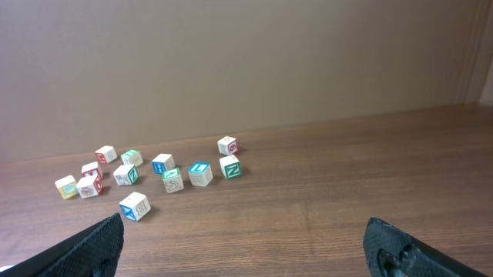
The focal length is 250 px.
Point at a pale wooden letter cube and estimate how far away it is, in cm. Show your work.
Position in the image: (199, 171)
Edge pixels: (200, 162), (200, 185)
Apparent size = 185 - 162 = 23 px
Actual size ≈ 4.1 cm
Distance from the camera = focal length × actual size / apparent size = 250 × 4.1 / 23 = 44.6 cm
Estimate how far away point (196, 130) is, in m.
0.64
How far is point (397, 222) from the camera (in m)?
0.31
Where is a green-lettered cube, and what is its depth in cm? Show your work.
Position in the image: (172, 176)
Edge pixels: (169, 170), (175, 191)
Apparent size = √((175 - 169)² + (191 - 170)²) = 22 px
Actual size ≈ 3.8 cm
Distance from the camera = focal length × actual size / apparent size = 250 × 3.8 / 22 = 43.2 cm
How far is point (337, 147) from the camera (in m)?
0.50
